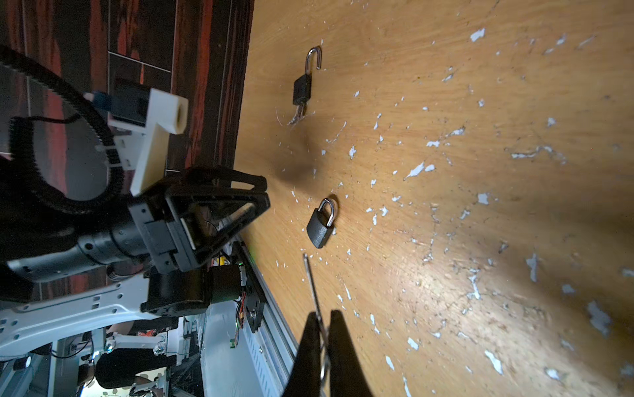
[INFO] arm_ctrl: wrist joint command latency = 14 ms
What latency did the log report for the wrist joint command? The log reported 14 ms.
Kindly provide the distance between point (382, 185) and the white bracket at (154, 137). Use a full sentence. The Euclidean distance from point (382, 185) to the white bracket at (154, 137) measures 7.7 inches.
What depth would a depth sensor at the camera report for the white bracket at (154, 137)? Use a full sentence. From the lens, the white bracket at (154, 137) is about 7.3 inches away.
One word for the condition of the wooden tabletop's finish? Chipped
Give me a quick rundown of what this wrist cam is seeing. A worn wooden tabletop with pale chipped spots fills most of the view, with two small dark padlocks on it. Black gripper fingers come in from the bottom edge, one holding or overlapping a thin metal rod. On the left there's another robot arm with a black gripper, a coiled cable and white parts, over a dark reddish striped floor.
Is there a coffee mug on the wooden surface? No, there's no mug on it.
